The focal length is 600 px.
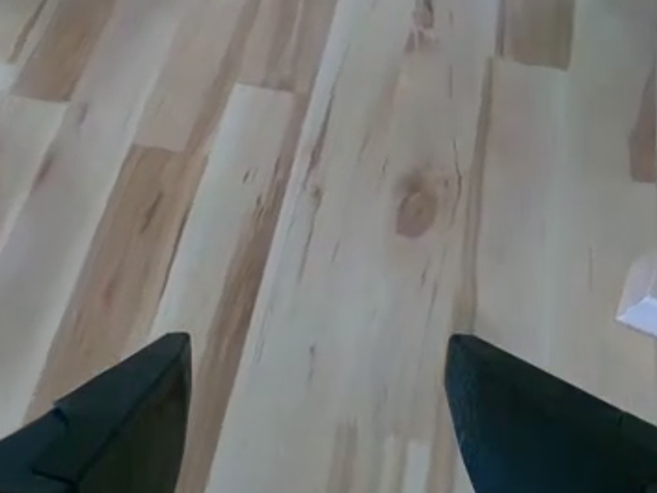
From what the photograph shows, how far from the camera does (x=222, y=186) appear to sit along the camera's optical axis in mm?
305

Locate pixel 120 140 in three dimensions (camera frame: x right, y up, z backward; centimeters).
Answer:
(-11.2, 5.7, -31.7)

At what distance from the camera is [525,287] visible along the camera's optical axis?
0.285 meters

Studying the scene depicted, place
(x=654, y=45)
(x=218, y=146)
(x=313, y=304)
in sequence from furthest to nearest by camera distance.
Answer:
(x=654, y=45)
(x=218, y=146)
(x=313, y=304)

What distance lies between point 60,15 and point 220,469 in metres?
0.282

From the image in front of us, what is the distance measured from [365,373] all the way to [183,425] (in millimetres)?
178

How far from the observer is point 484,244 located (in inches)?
11.56

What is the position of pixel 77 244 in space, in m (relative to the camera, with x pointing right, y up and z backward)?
(-0.126, 0.001, -0.291)

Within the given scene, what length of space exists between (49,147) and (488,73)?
0.791 feet

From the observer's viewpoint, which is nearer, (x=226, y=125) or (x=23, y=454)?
(x=23, y=454)

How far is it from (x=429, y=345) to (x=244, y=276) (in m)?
0.090

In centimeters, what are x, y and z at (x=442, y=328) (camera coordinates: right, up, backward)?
(5.0, -3.7, -27.6)

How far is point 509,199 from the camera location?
304 mm

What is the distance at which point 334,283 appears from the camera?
28.4 centimetres

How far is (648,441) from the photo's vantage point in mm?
71

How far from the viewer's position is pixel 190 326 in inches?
10.80

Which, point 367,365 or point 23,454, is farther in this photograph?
point 367,365

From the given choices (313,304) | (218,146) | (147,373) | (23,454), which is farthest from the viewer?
(218,146)

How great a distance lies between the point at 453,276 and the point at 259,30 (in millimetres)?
181

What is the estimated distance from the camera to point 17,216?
0.975ft

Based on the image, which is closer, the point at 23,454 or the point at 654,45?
the point at 23,454

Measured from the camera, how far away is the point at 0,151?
0.313 metres

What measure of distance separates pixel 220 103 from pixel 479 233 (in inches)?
6.00
